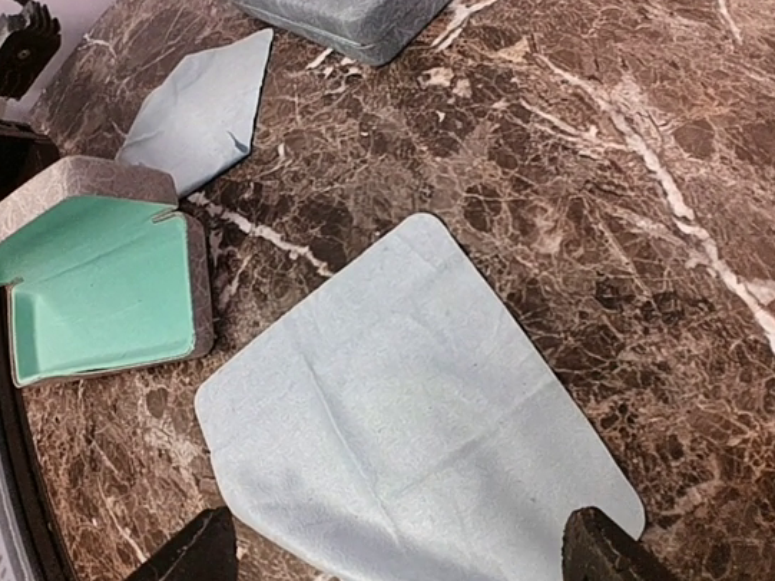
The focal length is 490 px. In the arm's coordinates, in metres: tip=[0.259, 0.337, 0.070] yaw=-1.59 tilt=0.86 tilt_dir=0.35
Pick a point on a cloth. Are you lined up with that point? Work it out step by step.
Cloth: pixel (393, 435)
Spot straight below the gripper: (472, 509)
Gap right in the image ≈ -0.027 m
Gap up in the image ≈ 0.025 m
Image right, in the arm's axes = (cos(yaw), sin(yaw)) = (cos(-1.59), sin(-1.59)) = (-0.019, -1.000)
Image up, in the arm's axes = (-sin(yaw), cos(yaw)) = (1.000, -0.019)
Move = gap right × image right + gap up × image up = -0.027 × (-0.019, -1.000) + 0.025 × (1.000, -0.019) = (0.026, 0.027) m
New position = tip + move = (0.259, 0.337) + (0.026, 0.027) = (0.285, 0.364) m
Length of the move = √(0.026² + 0.027²) = 0.037 m
Lined up (within 0.02 m)? 0.037 ≥ 0.02, so no
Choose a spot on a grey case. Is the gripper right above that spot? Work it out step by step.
Grey case: pixel (361, 0)
Spot straight below the gripper: (472, 509)
Gap right in the image ≈ -0.027 m
Gap up in the image ≈ 0.200 m
Image right, in the arm's axes = (cos(yaw), sin(yaw)) = (cos(-1.59), sin(-1.59)) = (-0.019, -1.000)
Image up, in the arm's axes = (-sin(yaw), cos(yaw)) = (1.000, -0.019)
Move = gap right × image right + gap up × image up = -0.027 × (-0.019, -1.000) + 0.200 × (1.000, -0.019) = (0.201, 0.023) m
New position = tip + move = (0.259, 0.337) + (0.201, 0.023) = (0.460, 0.360) m
Length of the move = √(0.201² + 0.023²) = 0.202 m
Lined up (within 0.02 m)? 0.202 ≥ 0.02, so no
